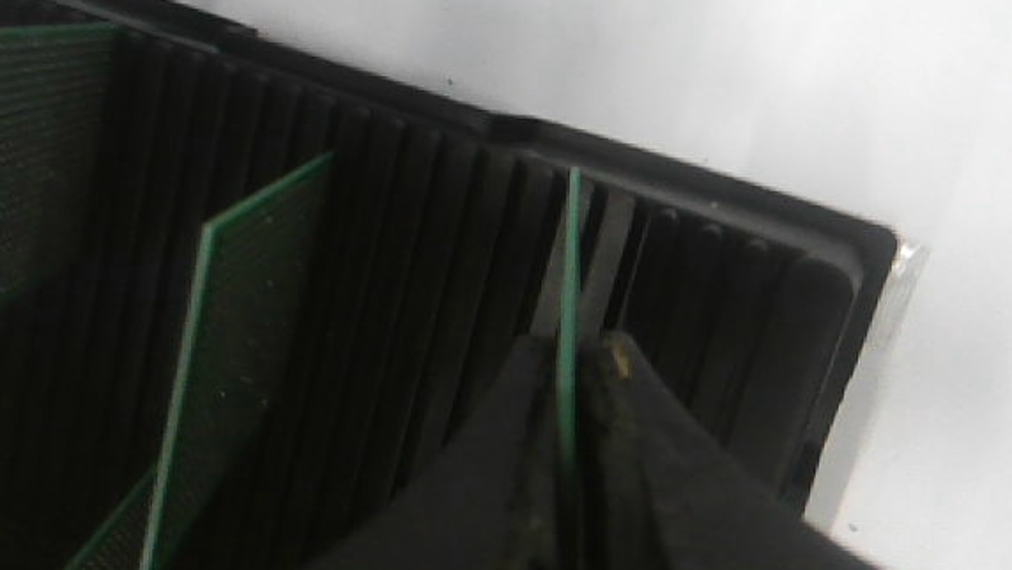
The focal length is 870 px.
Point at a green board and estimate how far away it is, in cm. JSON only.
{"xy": [53, 64], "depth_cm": 18.9}
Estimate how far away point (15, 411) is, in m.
0.23
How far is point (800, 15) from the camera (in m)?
0.20
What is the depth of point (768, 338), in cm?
17.4
